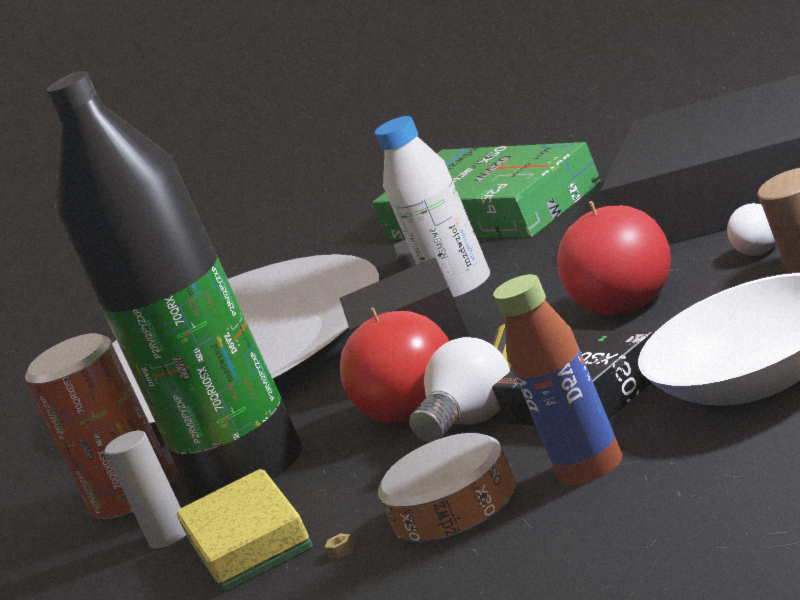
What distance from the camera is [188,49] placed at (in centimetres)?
323.1

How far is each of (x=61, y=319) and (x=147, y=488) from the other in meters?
0.579

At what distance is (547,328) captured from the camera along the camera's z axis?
1.813m

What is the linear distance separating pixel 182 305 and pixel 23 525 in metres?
0.259

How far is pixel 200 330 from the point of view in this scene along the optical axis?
78.78 inches

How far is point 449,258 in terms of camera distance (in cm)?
221.5

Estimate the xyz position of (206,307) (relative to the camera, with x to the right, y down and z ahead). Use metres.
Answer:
(-0.133, 0.005, 2.002)

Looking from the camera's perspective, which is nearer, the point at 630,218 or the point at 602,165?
the point at 630,218

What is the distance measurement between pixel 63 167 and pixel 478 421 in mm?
331

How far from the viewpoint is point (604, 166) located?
2361 millimetres

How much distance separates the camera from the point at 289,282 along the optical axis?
236.2cm

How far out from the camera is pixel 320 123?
277.9 centimetres

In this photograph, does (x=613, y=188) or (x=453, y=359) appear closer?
(x=453, y=359)

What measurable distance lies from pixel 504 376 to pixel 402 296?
0.555 feet

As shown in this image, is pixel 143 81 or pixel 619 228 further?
pixel 143 81

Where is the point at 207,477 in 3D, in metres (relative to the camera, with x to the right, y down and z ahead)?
(-0.135, 0.124, 2.040)

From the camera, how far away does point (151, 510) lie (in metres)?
1.999

